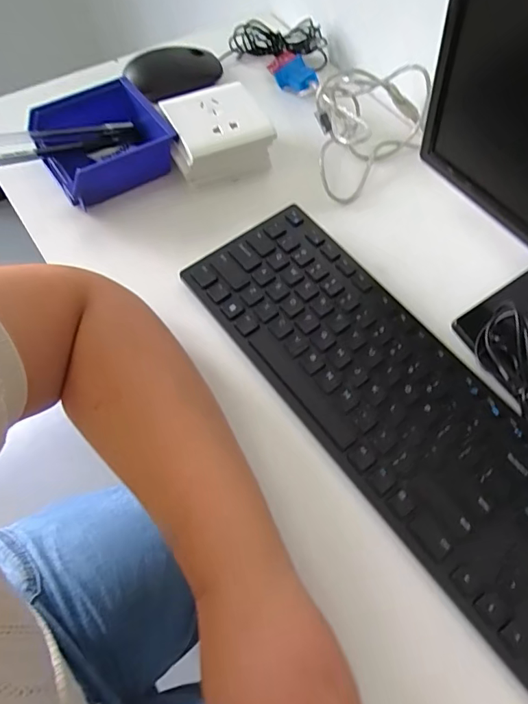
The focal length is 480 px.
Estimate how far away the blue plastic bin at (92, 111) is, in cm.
46.2
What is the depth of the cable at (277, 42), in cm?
56.0
